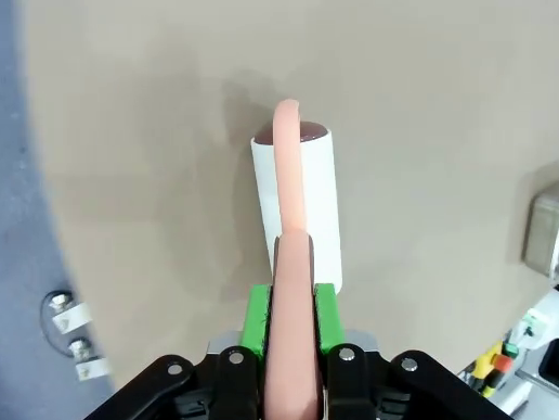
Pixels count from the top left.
<question>How far is the point at (326, 316) from me, looking through this camera? (Unit: mm)</question>
<answer>127 millimeters</answer>
<question>Report the depth difference of the point at (135, 338) with respect to the point at (287, 162). (Unit: mm)</question>
<answer>61 millimeters</answer>
<question>Find the real distance, not the image one, between the point at (326, 316) and the point at (135, 338). (Unit: mm)</question>
<answer>149 millimeters</answer>
